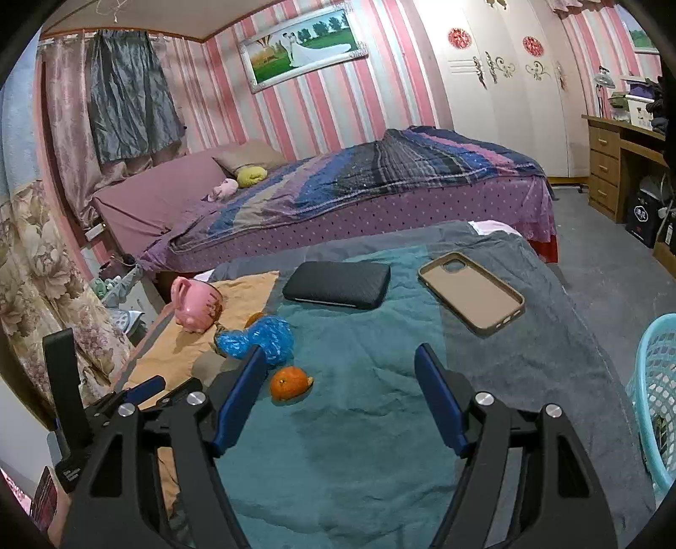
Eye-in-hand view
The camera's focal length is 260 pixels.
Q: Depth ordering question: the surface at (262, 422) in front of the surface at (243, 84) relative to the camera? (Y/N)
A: Y
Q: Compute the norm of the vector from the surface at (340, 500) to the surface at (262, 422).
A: About 0.114 metres.
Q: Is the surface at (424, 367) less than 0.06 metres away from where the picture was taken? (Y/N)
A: N
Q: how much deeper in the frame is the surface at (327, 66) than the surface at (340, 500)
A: 1.880 metres farther.
